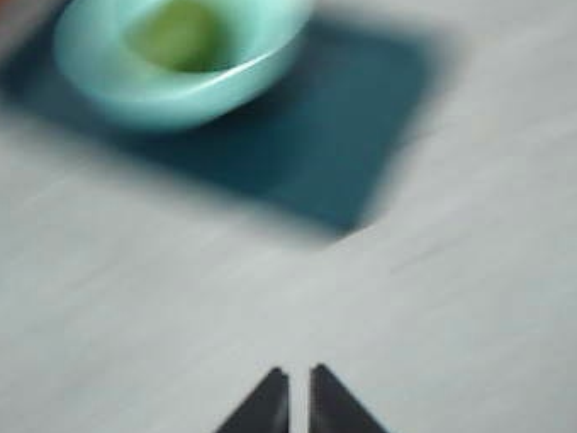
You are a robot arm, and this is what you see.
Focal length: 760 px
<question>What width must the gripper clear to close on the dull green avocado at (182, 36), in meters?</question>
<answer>around 0.05 m</answer>
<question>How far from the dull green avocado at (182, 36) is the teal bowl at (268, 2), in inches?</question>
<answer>around 2 in</answer>
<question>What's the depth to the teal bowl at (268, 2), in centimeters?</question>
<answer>around 45 cm</answer>
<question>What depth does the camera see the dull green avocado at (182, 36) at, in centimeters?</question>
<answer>around 43 cm</answer>
